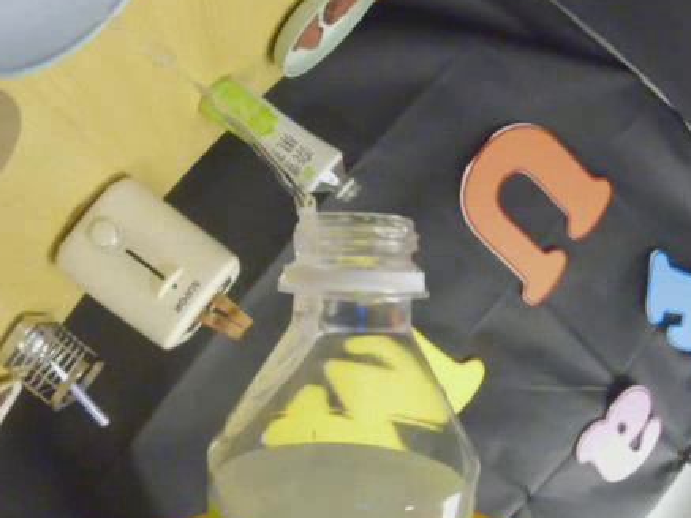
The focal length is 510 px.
How far is the green-labelled tube at 274,135 from me, looking through this camera? Give it in mm. Digits only.
Answer:
572
distance from camera to the cream box-shaped gadget at 147,266? Give it in mm. Digits only.
Answer:
506
what depth is point 203,98 at
Give it in mm. Digits only.
Answer:
571
how about point 391,103, is it farther than 450 millimeters from the camera
Write 1 for yes and 0 for no.
Answer:
1
So how far is the green-labelled tube at 274,135 from point 528,190? Give it in mm. Digits only.
Answer:
586
distance from camera to point 18,499? Give it in mm. Digits only.
Answer:
680
Camera distance of point 625,127? Give it in mm. Digits only.
Answer:
1011
Does point 528,190 sit beyond the 1900 millimeters mark from the camera? Write 1 for yes and 0 for no.
Answer:
0
